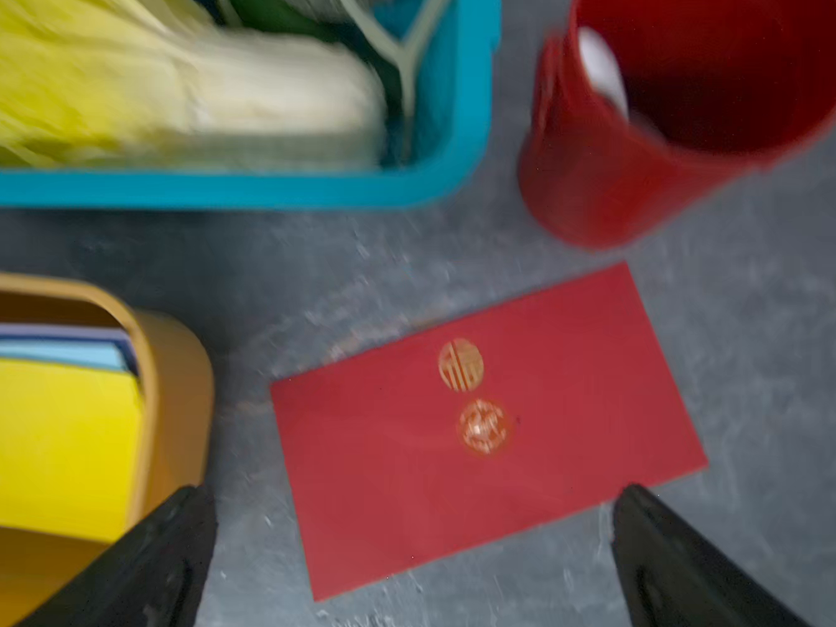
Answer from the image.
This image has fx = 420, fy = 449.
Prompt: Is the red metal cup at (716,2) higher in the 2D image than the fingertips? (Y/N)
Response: Y

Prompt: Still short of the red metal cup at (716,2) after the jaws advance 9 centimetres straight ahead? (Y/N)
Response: Y

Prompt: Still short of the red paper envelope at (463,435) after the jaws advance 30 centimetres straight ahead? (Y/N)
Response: N

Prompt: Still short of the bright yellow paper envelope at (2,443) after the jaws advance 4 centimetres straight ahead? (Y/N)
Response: Y

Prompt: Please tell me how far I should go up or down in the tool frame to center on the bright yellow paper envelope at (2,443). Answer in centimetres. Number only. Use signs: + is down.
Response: 8

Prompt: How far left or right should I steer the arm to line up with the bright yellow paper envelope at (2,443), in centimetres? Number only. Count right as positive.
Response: -21

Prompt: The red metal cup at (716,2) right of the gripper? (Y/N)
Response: Y

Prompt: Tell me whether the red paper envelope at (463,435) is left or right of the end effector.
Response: right

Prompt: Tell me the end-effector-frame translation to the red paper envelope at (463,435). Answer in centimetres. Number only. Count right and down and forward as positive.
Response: [3, 10, 11]

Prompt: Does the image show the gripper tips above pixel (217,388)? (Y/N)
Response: N

